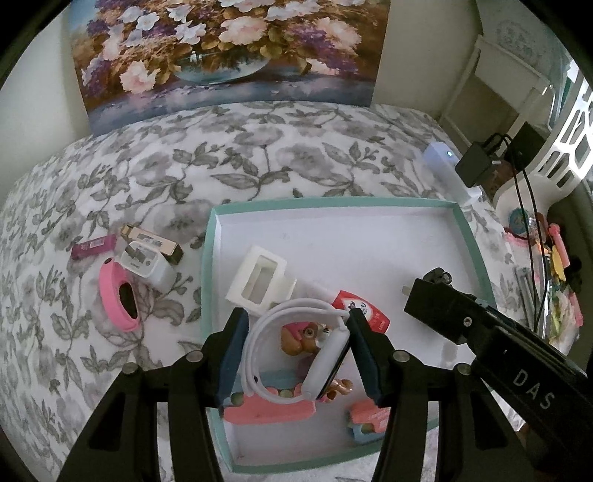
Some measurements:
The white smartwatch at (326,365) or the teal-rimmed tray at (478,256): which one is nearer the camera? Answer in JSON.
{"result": "white smartwatch"}
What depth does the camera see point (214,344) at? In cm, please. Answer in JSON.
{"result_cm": 8.6}
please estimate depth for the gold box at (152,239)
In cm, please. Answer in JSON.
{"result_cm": 19.3}
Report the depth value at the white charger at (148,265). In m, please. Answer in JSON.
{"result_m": 0.160}
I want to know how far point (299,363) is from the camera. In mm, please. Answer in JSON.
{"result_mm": 172}
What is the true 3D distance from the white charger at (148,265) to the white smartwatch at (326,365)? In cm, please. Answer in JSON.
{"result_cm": 15.7}
